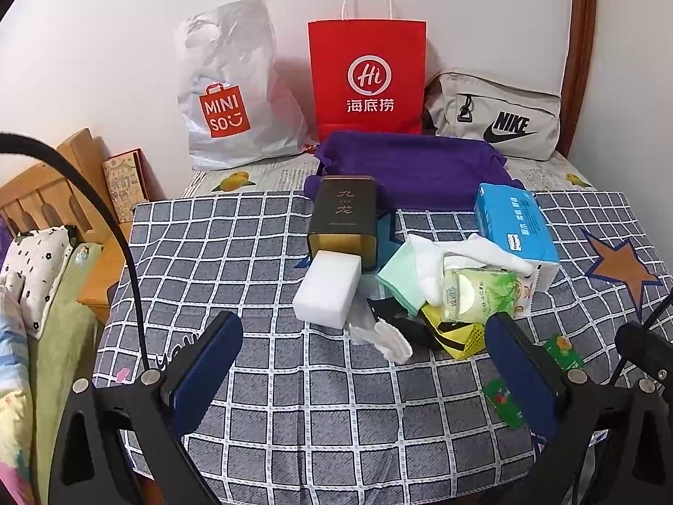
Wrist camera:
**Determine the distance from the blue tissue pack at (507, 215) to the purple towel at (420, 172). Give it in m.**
0.215 m

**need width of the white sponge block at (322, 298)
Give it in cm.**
5.4 cm

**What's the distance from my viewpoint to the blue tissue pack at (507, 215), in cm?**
34.5 cm

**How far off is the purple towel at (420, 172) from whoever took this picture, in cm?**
52.4 cm

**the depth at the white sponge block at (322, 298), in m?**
0.274 m

